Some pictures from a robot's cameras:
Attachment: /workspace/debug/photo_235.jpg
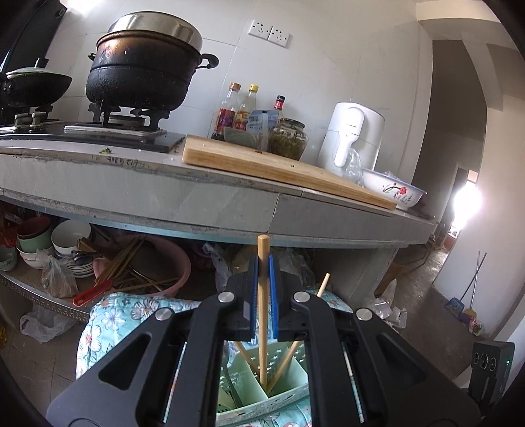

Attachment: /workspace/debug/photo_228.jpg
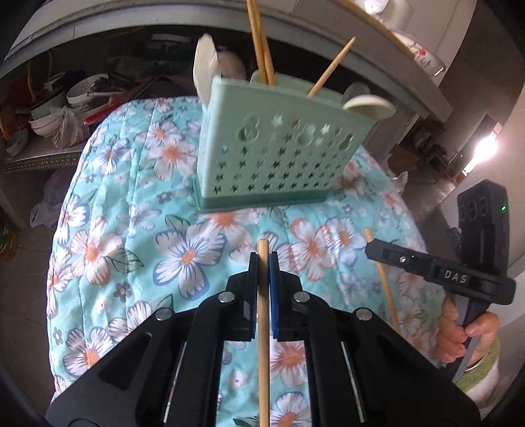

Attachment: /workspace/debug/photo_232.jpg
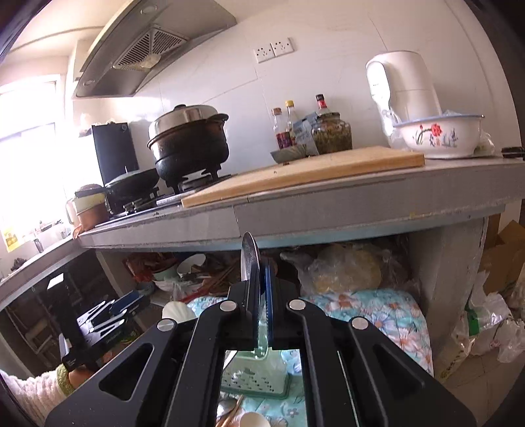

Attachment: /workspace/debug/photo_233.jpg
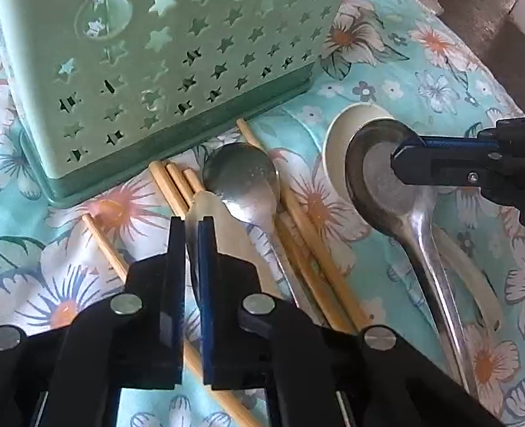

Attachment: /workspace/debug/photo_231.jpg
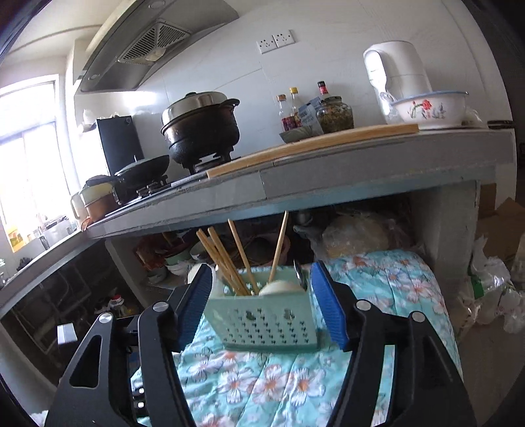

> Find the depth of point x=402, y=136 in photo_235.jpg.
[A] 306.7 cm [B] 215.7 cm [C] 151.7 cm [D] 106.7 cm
[D]
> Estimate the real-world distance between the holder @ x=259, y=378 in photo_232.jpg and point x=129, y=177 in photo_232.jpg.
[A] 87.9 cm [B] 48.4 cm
[A]
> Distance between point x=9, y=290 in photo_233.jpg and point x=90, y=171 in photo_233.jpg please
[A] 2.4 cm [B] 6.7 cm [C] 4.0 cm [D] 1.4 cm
[B]
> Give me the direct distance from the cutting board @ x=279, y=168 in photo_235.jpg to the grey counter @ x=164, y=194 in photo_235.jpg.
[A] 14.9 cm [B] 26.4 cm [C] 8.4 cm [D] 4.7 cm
[A]
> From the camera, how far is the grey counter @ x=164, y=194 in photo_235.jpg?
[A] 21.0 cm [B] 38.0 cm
[A]
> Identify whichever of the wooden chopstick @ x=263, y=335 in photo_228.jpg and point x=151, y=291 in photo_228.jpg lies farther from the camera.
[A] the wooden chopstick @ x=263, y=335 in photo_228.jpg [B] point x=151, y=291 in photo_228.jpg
[B]
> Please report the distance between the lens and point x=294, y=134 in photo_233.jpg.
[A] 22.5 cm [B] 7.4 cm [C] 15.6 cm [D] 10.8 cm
[A]
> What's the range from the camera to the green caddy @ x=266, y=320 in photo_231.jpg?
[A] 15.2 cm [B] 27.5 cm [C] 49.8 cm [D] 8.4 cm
[B]
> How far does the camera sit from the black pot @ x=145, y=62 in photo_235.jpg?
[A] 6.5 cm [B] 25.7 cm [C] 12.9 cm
[B]
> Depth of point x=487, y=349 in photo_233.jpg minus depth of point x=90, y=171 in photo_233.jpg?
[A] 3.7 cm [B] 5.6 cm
[A]
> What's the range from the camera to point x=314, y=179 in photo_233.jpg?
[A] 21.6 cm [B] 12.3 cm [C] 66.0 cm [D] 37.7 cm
[A]
